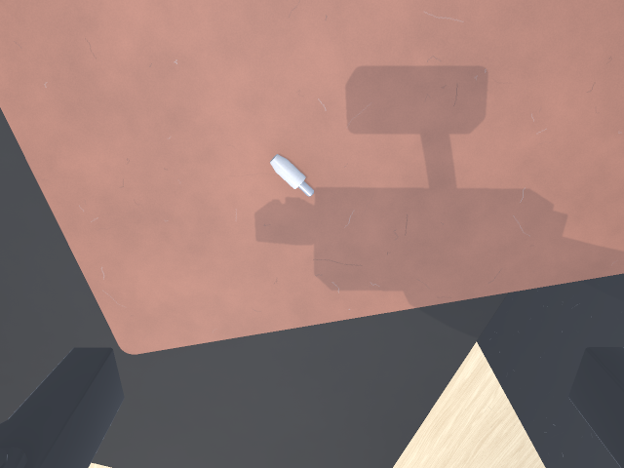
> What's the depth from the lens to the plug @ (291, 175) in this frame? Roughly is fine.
The distance between the lens and the plug @ (291, 175) is 0.26 m.
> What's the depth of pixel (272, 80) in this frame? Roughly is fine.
The distance between the lens and pixel (272, 80) is 0.25 m.
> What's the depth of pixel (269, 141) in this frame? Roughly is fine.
The distance between the lens and pixel (269, 141) is 0.26 m.
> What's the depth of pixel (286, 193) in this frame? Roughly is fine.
The distance between the lens and pixel (286, 193) is 0.28 m.
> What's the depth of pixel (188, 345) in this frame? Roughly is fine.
The distance between the lens and pixel (188, 345) is 0.33 m.
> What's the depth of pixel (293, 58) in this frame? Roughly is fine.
The distance between the lens and pixel (293, 58) is 0.24 m.
